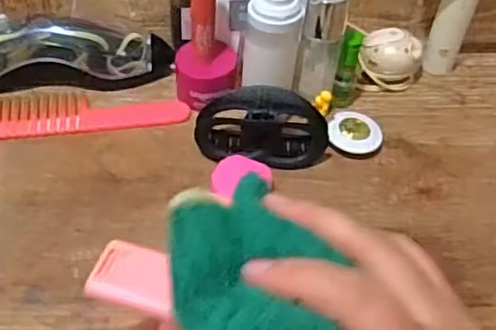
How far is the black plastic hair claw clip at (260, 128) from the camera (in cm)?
48.1
